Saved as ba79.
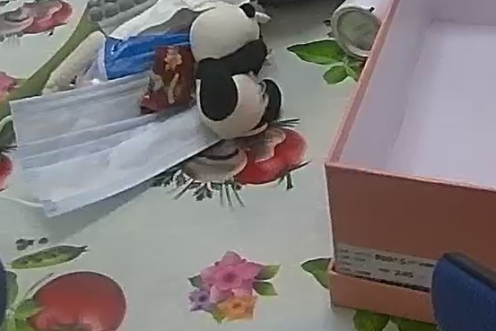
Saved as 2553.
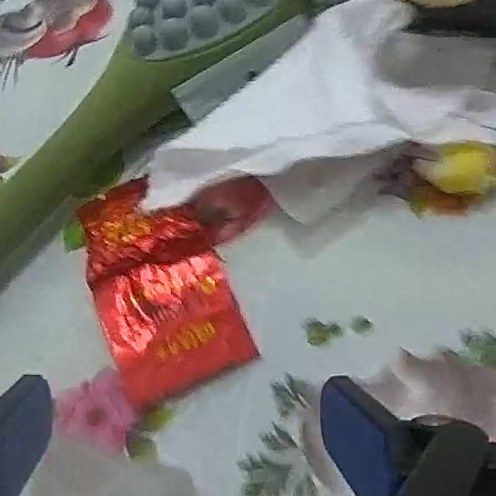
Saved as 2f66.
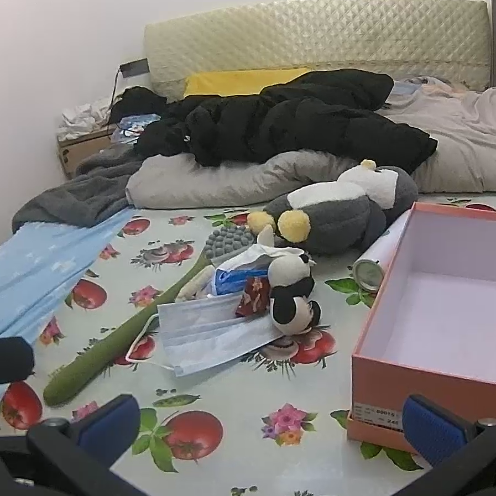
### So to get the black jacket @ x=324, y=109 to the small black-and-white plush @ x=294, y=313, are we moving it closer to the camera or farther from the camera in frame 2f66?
Closer

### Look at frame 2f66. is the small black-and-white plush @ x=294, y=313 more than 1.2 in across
Yes

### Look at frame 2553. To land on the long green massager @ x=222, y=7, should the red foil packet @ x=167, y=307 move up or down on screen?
Up

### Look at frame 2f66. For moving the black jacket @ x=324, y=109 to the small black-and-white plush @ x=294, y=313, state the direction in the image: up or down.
Down

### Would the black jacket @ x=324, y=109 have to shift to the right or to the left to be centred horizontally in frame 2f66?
Left

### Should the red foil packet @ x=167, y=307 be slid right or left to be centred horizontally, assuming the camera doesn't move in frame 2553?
Right

